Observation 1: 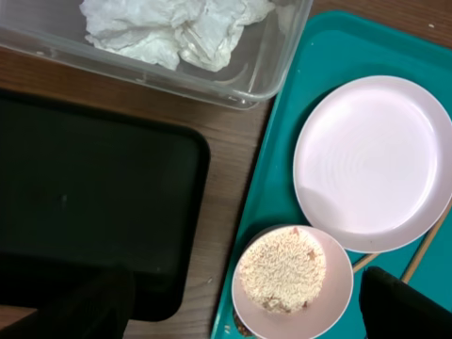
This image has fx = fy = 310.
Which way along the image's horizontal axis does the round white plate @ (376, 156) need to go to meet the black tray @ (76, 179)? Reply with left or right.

left

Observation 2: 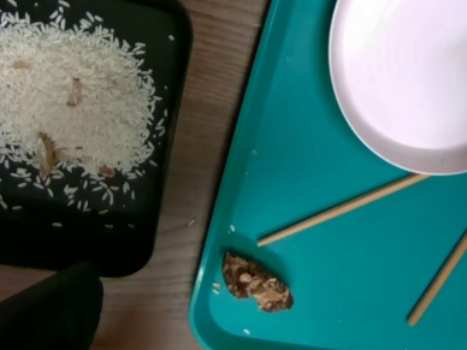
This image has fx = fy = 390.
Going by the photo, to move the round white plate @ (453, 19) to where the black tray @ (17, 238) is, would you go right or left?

left

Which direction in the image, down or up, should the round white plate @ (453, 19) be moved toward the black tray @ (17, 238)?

down

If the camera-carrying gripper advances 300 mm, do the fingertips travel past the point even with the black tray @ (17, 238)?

yes

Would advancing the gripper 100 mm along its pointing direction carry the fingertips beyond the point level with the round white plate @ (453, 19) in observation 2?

no

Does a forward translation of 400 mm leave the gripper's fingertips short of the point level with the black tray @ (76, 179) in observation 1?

no

